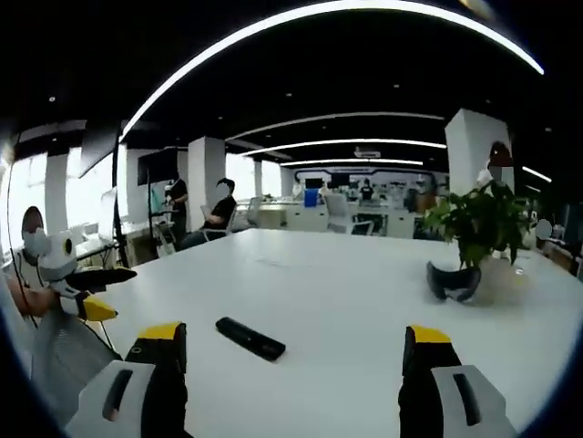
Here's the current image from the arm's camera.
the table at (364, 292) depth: 0.46 m
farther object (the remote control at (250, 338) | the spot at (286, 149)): the spot at (286, 149)
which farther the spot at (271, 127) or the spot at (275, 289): the spot at (271, 127)
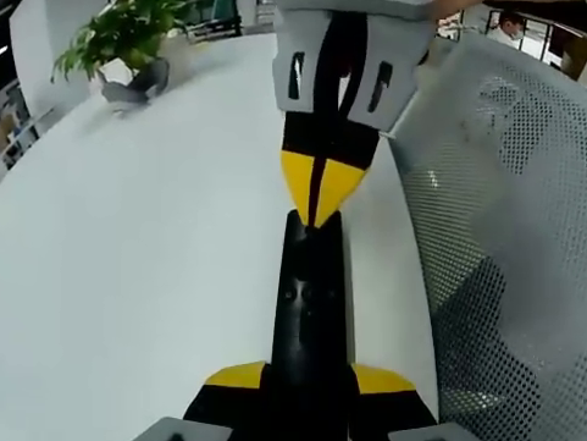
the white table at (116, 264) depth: 0.18 m
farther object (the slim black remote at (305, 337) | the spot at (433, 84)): the spot at (433, 84)
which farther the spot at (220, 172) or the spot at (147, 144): the spot at (147, 144)
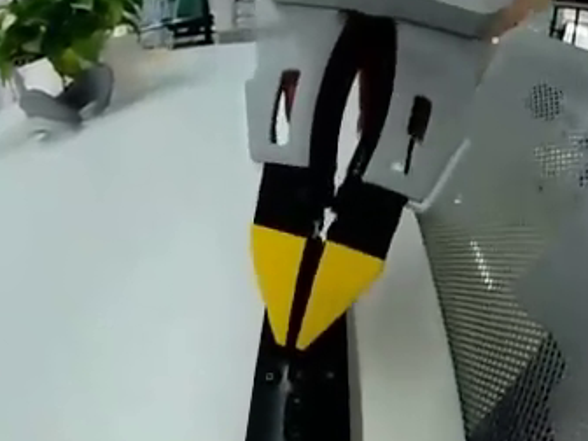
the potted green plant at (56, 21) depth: 0.45 m
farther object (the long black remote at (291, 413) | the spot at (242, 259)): the spot at (242, 259)
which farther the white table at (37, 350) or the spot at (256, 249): the white table at (37, 350)
